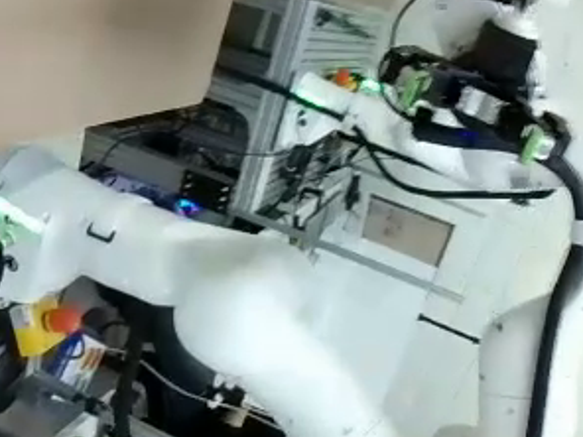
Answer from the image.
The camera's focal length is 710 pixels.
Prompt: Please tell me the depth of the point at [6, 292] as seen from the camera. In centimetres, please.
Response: 86.7

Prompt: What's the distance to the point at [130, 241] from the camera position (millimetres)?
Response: 790

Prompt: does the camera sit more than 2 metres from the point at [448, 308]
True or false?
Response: true

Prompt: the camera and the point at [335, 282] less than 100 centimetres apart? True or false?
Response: false

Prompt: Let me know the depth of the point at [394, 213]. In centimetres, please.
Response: 280.2

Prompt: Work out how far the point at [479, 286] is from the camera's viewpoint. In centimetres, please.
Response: 319.5

